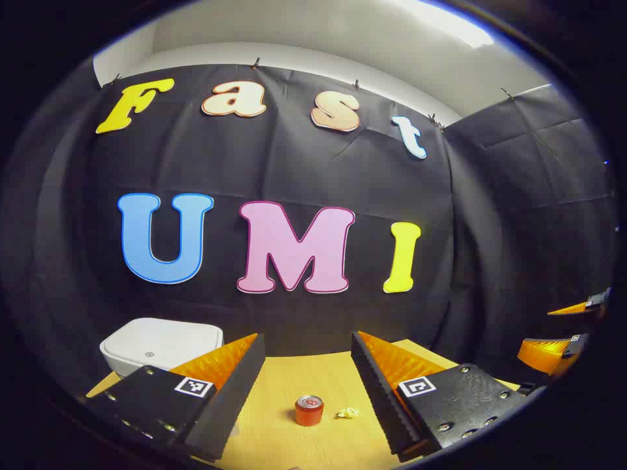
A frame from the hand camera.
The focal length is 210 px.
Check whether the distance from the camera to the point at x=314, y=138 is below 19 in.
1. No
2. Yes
1
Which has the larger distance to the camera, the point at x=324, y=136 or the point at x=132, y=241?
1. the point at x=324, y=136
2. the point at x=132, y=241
1
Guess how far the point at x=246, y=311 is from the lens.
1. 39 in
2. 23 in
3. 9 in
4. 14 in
2
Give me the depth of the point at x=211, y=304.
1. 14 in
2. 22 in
2
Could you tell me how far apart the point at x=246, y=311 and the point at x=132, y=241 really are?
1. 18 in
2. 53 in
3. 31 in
1
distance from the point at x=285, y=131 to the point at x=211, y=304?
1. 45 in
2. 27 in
2
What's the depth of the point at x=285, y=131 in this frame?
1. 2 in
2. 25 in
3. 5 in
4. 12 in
2
